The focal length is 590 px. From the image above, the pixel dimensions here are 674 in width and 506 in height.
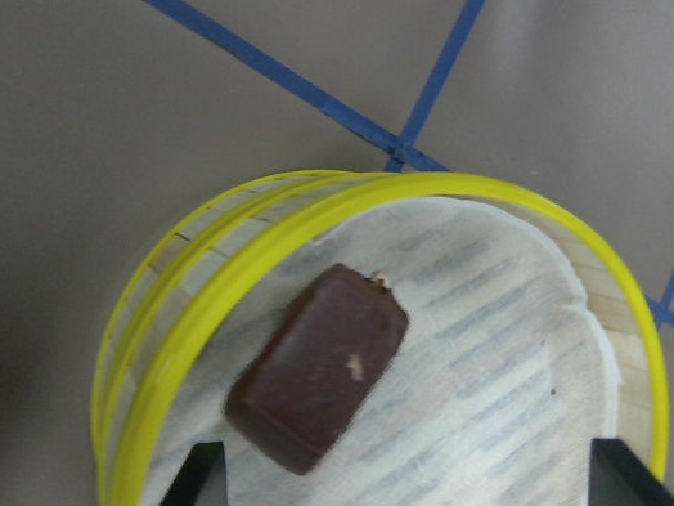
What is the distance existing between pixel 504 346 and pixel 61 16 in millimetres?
236

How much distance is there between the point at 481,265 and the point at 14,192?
0.198m

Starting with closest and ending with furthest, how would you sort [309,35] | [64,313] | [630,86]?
[64,313] < [309,35] < [630,86]

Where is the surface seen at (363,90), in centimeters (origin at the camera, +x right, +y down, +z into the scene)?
(1.4, -8.6, 31.1)

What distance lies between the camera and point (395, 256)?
22.9 cm

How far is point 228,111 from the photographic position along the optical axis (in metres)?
0.286

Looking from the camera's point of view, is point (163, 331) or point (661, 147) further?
point (661, 147)

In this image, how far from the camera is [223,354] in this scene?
8.07 inches

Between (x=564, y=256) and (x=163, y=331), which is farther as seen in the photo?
(x=564, y=256)

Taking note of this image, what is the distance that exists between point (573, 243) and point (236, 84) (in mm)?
170

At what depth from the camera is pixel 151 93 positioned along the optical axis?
27.1 centimetres

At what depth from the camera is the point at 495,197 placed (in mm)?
211

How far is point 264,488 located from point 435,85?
0.736 feet

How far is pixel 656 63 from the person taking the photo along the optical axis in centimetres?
39.4

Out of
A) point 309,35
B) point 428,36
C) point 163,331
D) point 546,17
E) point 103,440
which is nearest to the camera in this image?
point 163,331

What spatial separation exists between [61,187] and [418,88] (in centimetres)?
18.7

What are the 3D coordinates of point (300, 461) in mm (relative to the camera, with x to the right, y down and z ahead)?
(-12, 67, 195)

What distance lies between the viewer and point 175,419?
0.201m

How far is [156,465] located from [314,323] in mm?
71

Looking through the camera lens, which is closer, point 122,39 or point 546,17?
point 122,39

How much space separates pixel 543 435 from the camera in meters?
0.270

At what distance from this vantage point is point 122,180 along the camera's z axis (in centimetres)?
27.1

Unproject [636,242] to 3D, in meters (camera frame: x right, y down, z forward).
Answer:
(0.206, -0.007, 0.403)
